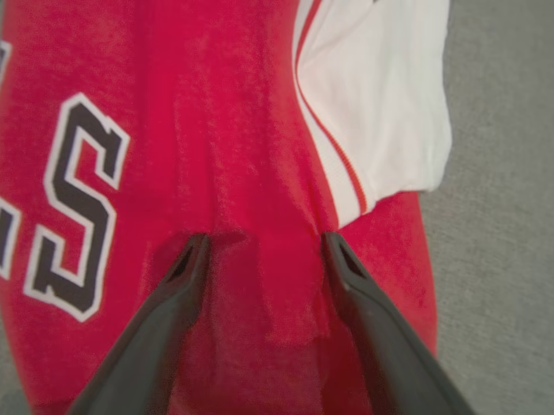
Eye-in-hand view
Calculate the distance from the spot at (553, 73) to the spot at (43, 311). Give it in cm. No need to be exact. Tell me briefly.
A string stretched from the spot at (553, 73) to the spot at (43, 311) would measure 29cm.
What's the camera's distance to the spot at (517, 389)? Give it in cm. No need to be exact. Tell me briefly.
The distance from the camera to the spot at (517, 389) is 12cm.
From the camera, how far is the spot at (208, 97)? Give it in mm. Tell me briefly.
The spot at (208, 97) appears at a camera distance of 107mm.
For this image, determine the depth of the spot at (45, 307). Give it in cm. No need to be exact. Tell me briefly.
The range from the camera to the spot at (45, 307) is 10cm.
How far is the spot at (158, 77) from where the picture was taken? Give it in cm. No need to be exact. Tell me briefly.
Along the camera's viewing axis, the spot at (158, 77) is 11cm out.
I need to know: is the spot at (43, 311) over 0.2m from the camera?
No
